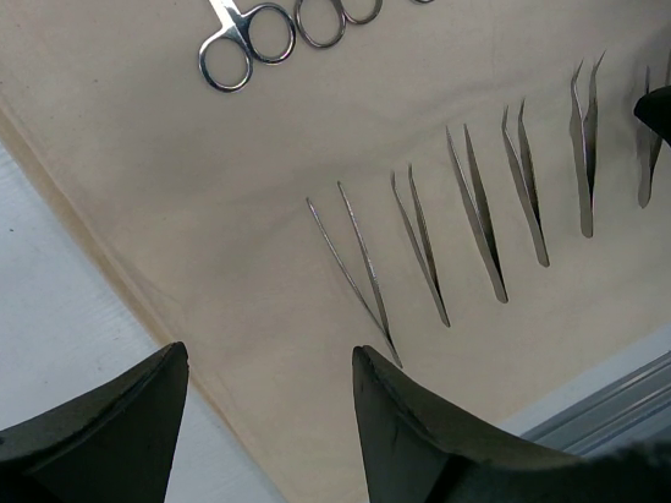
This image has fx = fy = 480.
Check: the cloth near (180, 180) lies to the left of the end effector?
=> yes
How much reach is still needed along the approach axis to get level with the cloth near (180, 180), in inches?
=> 5.2 in
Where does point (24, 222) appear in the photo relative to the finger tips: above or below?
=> above
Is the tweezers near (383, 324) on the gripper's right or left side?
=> right
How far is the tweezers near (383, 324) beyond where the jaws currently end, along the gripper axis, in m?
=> 0.114 m
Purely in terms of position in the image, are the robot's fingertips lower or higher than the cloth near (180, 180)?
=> lower
